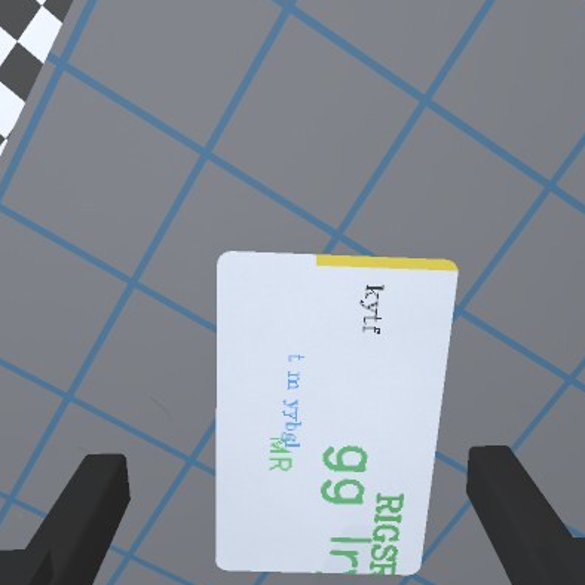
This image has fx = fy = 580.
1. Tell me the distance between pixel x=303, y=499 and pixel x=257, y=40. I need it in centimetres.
10.8 centimetres.
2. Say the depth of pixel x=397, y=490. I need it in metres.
0.147 metres.
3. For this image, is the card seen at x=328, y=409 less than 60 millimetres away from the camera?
No.
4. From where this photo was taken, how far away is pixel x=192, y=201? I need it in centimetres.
12.7 centimetres.
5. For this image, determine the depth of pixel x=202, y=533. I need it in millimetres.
151 millimetres.
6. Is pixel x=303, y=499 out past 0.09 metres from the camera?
Yes.
